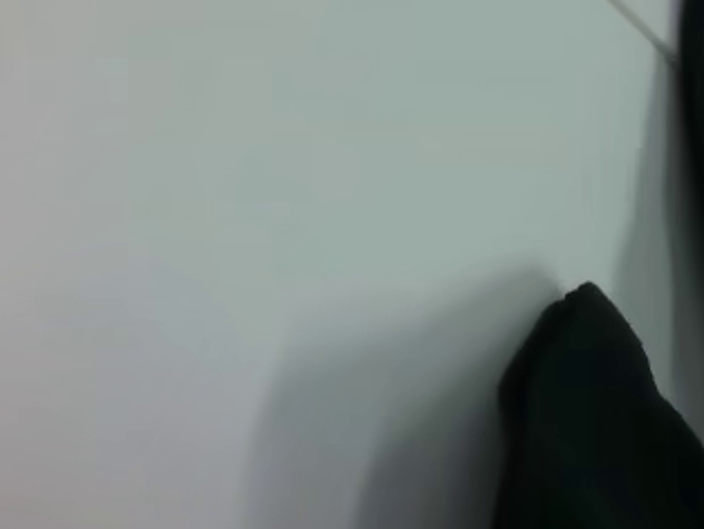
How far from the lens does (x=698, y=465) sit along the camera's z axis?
280 millimetres

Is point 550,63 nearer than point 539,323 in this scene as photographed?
No

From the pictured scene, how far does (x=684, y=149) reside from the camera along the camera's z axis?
34.4 cm

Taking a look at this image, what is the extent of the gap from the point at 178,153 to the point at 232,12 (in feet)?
0.122

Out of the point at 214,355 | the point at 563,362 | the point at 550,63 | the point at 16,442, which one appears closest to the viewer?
the point at 16,442

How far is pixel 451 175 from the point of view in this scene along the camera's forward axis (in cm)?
27.3

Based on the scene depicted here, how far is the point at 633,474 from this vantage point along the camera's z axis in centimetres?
26.4

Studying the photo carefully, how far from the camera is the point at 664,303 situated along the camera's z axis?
308 millimetres

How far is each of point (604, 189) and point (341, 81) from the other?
7.9 centimetres

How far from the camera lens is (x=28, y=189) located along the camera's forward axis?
0.656 feet

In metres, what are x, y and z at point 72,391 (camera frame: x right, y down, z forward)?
(-0.038, 0.017, 0.192)

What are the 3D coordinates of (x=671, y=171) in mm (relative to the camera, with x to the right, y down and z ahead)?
(79, -23, 335)

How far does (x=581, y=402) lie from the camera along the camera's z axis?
0.261 metres

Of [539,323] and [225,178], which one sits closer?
[225,178]

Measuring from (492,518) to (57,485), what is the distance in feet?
0.279

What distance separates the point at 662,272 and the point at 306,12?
0.107 metres

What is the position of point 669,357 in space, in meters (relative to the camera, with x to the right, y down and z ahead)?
(0.070, 0.020, 0.300)

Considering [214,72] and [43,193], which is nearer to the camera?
[43,193]

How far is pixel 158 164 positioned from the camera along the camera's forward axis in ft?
0.720

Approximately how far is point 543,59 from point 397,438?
120 mm

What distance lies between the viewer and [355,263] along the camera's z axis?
0.796 feet

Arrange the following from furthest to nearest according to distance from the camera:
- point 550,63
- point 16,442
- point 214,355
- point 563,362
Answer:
point 550,63
point 563,362
point 214,355
point 16,442

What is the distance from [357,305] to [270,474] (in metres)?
0.040
